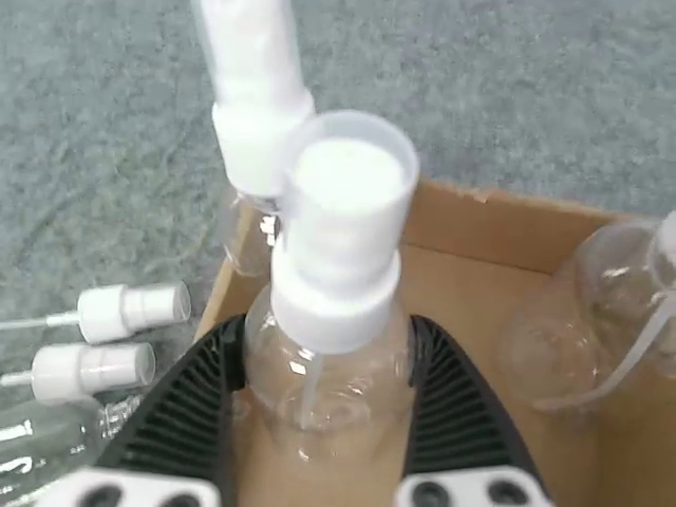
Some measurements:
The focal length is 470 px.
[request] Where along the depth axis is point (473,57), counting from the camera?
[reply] Approx. 33.3 cm.
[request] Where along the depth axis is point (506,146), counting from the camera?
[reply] Approx. 29.7 cm.
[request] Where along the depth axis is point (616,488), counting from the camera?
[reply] Approx. 19.9 cm.
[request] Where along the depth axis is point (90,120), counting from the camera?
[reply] Approx. 30.4 cm.
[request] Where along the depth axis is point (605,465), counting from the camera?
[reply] Approx. 20.9 cm.
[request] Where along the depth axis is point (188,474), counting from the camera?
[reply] Approx. 8.1 cm.
